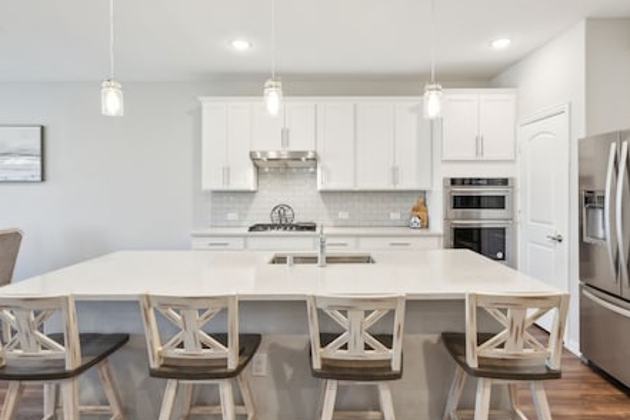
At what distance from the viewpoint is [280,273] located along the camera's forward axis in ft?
7.82

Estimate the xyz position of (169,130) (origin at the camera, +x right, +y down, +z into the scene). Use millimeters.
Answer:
(-1708, -939, 5255)

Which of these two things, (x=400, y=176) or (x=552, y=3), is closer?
(x=552, y=3)

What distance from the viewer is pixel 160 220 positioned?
5.31 metres

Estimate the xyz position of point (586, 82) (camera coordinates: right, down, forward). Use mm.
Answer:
(2058, -970, 3277)

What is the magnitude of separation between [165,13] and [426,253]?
256 cm

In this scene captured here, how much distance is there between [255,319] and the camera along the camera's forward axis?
232 centimetres

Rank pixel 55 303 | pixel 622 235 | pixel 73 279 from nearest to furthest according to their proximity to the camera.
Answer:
pixel 55 303, pixel 73 279, pixel 622 235

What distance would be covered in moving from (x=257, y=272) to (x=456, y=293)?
3.45 ft

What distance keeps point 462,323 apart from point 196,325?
133cm

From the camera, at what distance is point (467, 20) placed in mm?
3327

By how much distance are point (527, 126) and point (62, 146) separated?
5.15 m

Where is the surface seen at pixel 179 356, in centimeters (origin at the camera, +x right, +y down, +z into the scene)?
(-56, 61, 190)

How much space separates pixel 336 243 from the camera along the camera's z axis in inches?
177

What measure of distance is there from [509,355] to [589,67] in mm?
2536

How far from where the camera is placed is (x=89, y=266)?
262cm

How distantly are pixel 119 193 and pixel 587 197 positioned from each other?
4797mm

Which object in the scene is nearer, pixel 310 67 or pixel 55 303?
pixel 55 303

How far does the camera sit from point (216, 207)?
5194 millimetres

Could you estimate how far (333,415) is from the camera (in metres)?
2.04

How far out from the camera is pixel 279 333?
2327 mm

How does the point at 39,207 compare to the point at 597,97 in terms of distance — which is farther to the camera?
the point at 39,207

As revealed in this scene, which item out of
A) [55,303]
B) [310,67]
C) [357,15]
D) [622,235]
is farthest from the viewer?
[310,67]
